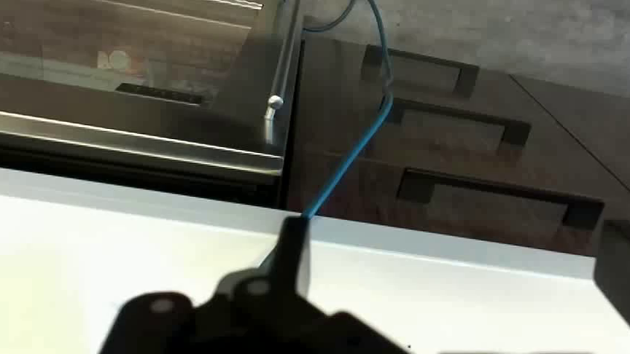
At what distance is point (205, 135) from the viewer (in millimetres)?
457

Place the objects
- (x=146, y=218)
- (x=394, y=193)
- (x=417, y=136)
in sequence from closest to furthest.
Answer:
(x=146, y=218), (x=394, y=193), (x=417, y=136)

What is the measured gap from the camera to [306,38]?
1.147 m

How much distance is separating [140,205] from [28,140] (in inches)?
3.98

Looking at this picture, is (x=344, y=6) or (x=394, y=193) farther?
(x=344, y=6)

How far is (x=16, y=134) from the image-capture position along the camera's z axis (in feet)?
1.400

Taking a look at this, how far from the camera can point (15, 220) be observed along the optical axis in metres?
0.417

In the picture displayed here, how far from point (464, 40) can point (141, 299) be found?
1212 millimetres

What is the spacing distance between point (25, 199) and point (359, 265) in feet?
0.835

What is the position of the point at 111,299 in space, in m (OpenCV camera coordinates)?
(-0.167, 0.101, 0.452)

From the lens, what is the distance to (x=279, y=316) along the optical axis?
0.106m

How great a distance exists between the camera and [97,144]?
43.4 centimetres

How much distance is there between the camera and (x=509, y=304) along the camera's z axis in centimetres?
44.6

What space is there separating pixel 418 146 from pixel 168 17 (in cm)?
54.6

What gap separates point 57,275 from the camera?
44.1 cm

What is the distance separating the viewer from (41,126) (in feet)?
1.416

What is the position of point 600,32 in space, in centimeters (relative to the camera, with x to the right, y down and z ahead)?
(66.0, -33.5, 120.0)

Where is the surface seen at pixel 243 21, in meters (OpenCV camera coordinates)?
(-0.137, -0.302, 1.051)

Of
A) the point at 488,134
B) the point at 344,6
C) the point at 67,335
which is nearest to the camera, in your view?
the point at 67,335

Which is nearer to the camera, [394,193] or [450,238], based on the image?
[450,238]

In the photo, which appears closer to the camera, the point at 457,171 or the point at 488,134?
the point at 457,171

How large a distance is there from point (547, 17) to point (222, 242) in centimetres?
105.6

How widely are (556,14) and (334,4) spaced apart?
506 millimetres
